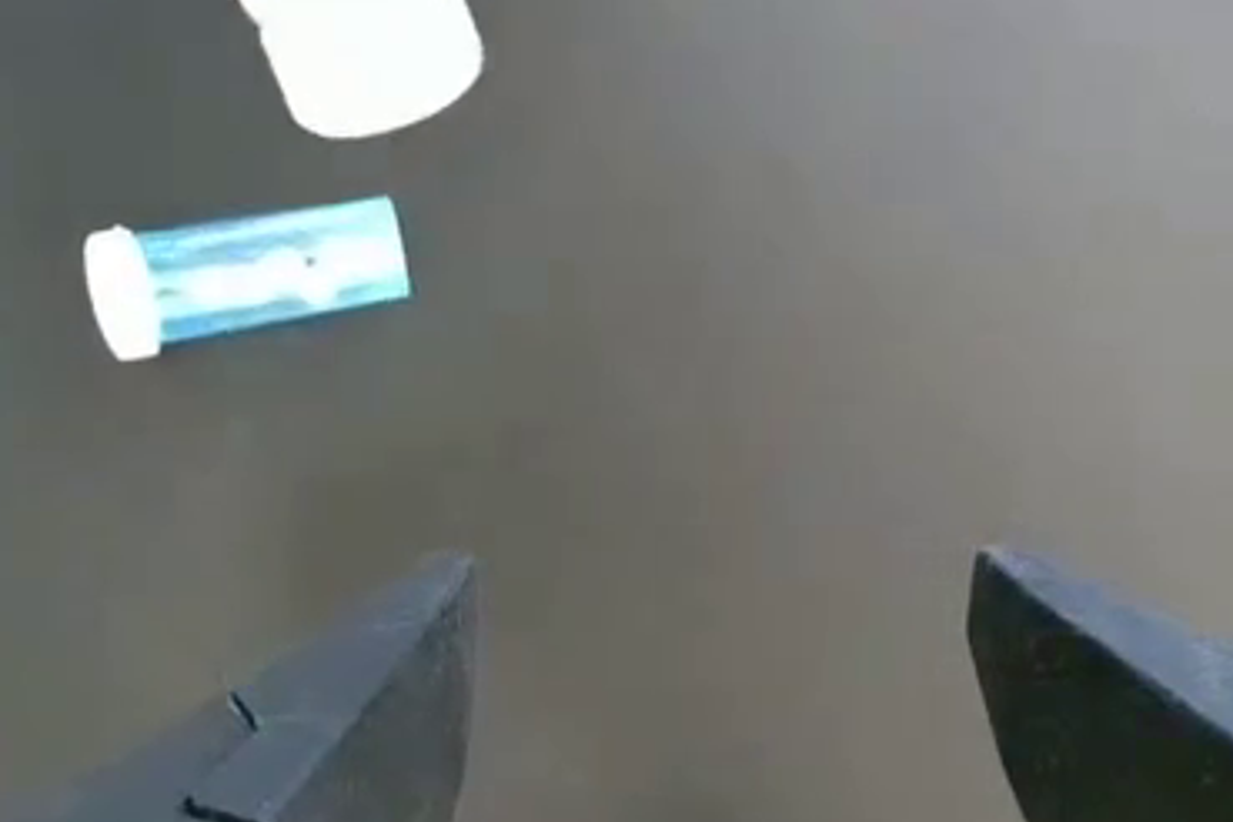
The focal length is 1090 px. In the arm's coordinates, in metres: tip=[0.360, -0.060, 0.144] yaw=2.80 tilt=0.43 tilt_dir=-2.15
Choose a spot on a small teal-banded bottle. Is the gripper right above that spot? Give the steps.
Small teal-banded bottle: at (212, 279)
Going straight down, the gripper lands at: (624, 545)
Error right in the image ≈ -0.089 m
Error up in the image ≈ 0.055 m
Image right, in the arm's axes = (cos(yaw), sin(yaw)) = (cos(2.80), sin(2.80)) = (-0.942, 0.335)
Image up, in the arm's axes = (-sin(yaw), cos(yaw)) = (-0.335, -0.942)
Move = error right * image right + error up * image up = -0.089 * (-0.942, 0.335) + 0.055 * (-0.335, -0.942) = (0.065, -0.082) m
Target = tip + move = (0.360, -0.060) + (0.065, -0.082) = (0.425, -0.142) m
Distance to move = sqrt(0.065^2 + (-0.082)^2) = 0.105 m
Lined up (within 0.02 m)? 0.105 >= 0.02, so no
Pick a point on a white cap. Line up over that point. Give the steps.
White cap: at (115, 265)
Going straight down, the gripper lands at: (624, 545)
Error right in the image ≈ -0.108 m
Error up in the image ≈ 0.058 m
Image right, in the arm's axes = (cos(yaw), sin(yaw)) = (cos(2.80), sin(2.80)) = (-0.942, 0.335)
Image up, in the arm's axes = (-sin(yaw), cos(yaw)) = (-0.335, -0.942)
Move = error right * image right + error up * image up = -0.108 * (-0.942, 0.335) + 0.058 * (-0.335, -0.942) = (0.082, -0.091) m
Target = tip + move = (0.360, -0.060) + (0.082, -0.091) = (0.442, -0.151) m
Distance to move = sqrt(0.082^2 + (-0.091)^2) = 0.122 m
Lined up before moving (within 0.02 m)? 0.122 >= 0.02, so no
